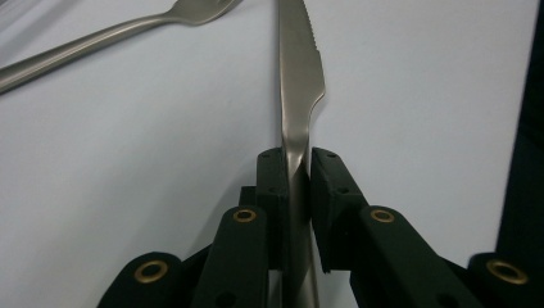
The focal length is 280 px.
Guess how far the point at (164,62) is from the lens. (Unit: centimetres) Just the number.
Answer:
13.6
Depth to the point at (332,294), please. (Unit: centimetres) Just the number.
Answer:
8.4
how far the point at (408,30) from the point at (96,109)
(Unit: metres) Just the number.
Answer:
0.164
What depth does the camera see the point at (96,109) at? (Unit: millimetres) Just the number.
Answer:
124
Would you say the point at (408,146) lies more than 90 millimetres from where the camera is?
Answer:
Yes.
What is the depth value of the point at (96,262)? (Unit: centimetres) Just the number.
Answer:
10.0
